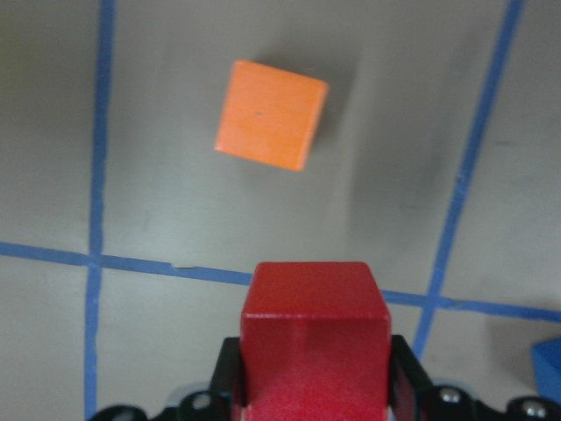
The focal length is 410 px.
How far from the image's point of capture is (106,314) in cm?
30.3

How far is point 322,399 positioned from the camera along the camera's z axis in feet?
0.440

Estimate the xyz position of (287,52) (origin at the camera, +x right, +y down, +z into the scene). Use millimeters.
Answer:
(3, -98, 252)

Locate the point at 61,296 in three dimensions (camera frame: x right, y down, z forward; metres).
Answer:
(-0.162, 0.063, 0.299)

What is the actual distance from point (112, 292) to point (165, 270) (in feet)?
0.143

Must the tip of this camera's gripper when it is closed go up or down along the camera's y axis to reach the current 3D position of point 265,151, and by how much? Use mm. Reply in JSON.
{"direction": "up", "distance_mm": 90}

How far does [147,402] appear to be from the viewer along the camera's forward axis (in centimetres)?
32.5

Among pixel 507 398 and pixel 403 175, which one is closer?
pixel 403 175

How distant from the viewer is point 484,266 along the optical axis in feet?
0.956

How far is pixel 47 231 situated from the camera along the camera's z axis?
28.5cm

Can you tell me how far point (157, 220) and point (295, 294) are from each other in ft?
0.550

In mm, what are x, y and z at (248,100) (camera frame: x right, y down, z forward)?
(-18, -58, 213)

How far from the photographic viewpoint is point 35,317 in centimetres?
30.4

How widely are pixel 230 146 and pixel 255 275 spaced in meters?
0.086

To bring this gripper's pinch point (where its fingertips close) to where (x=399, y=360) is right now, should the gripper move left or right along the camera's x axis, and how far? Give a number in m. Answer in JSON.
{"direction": "right", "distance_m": 0.027}

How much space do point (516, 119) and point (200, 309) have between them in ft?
0.829

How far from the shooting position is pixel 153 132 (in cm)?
26.6

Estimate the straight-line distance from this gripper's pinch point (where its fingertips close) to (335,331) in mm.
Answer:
36

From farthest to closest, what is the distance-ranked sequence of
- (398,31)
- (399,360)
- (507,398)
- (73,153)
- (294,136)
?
(507,398) → (73,153) → (398,31) → (294,136) → (399,360)

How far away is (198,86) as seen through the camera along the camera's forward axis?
10.14 inches

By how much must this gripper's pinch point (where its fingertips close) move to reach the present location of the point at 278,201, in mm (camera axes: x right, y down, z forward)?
(-15, -64, 118)

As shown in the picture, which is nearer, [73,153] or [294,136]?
[294,136]

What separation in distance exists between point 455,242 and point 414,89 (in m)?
0.110

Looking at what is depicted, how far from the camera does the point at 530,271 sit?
0.960ft

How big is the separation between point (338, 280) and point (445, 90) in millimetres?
167

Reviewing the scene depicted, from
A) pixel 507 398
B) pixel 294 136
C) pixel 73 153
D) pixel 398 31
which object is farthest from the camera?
pixel 507 398

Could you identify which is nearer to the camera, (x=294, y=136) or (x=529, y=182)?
(x=294, y=136)
